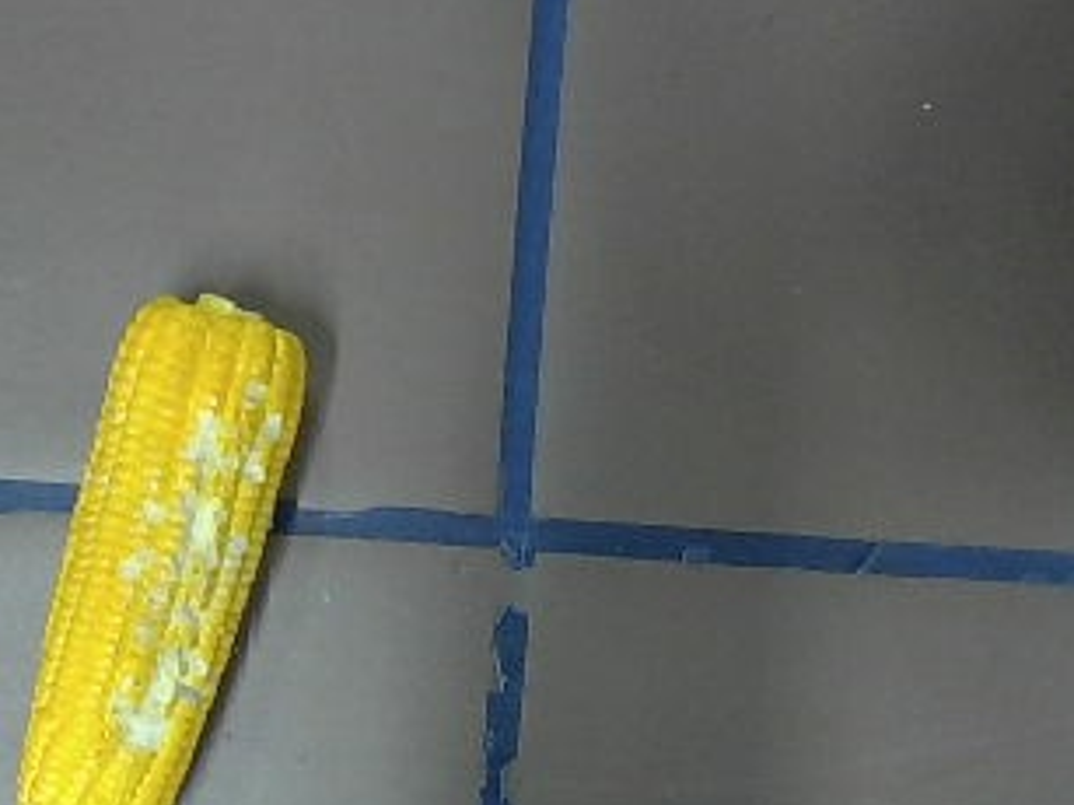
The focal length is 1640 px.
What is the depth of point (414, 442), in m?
0.46
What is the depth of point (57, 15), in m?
0.44
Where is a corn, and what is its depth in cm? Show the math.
Location: (208, 383)
Edge pixels: (55, 605), (227, 652)
Apparent size = sqrt((227 - 55)^2 + (652 - 605)^2) = 178 px
Physical size: about 4.7 cm
Depth = focal length * physical size / apparent size = 1640 * 4.7 / 178 = 43.3 cm
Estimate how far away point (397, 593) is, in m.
0.46
